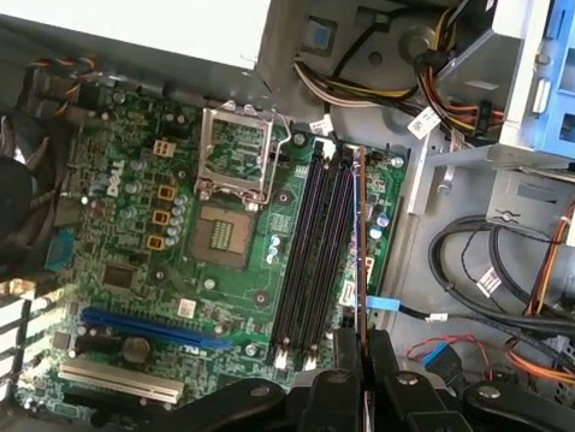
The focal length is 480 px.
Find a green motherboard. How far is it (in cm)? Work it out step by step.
Pixel: (169, 252)
Opposite edges: (152, 410), (200, 110)
Apparent size = √((200 − 152)² + (410 − 110)²) = 304 px
True size ≈ 22.0 cm
Distance from the camera = focal length × true size ÷ apparent size = 480 × 22.0 ÷ 304 = 34.7 cm
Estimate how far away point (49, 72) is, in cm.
28.5
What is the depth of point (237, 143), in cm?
34.0
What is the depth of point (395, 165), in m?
0.341
